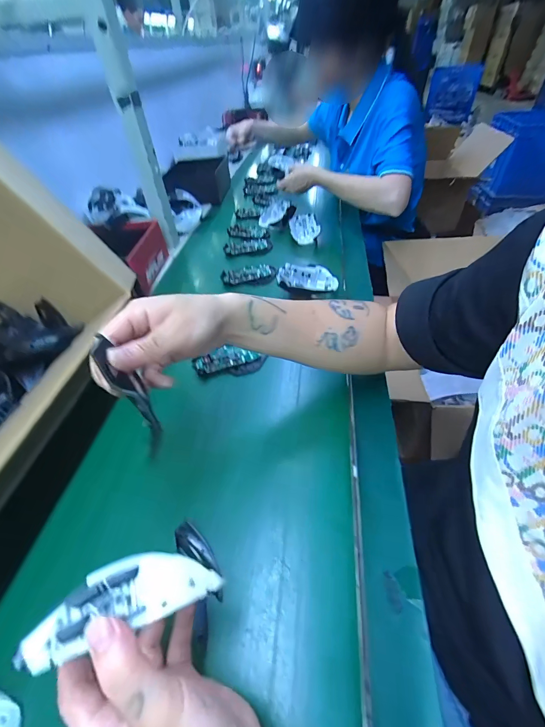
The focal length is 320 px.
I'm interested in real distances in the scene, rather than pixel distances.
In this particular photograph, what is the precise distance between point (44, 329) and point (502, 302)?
0.559 m

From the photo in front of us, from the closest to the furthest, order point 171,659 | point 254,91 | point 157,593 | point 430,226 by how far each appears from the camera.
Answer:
1. point 157,593
2. point 171,659
3. point 430,226
4. point 254,91

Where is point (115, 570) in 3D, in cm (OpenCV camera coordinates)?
(-9.6, 12.6, 19.2)

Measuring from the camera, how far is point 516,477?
241mm

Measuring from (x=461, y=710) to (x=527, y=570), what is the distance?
19.2 centimetres

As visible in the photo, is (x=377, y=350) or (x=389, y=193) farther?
(x=389, y=193)

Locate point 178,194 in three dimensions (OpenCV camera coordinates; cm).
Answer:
(-27.9, -50.1, 93.6)

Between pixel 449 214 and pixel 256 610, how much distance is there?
5.432ft

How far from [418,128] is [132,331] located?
2.626ft

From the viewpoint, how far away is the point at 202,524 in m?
0.419

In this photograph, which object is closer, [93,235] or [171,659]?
[171,659]

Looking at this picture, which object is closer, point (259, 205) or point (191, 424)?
point (191, 424)

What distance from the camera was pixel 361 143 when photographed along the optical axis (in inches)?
31.54

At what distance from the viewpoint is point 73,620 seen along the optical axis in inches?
6.95

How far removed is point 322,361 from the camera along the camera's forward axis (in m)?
0.375

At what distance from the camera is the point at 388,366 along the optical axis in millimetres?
396

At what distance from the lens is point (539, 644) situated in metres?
0.219

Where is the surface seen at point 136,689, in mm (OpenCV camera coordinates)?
(-68, 162, 157)

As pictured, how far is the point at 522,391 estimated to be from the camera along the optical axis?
22.6cm

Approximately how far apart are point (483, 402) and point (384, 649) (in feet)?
0.725

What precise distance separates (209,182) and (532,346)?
108.5 centimetres

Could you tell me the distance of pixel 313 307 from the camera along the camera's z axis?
1.148ft

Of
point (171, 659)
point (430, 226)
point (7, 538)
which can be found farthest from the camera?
point (430, 226)
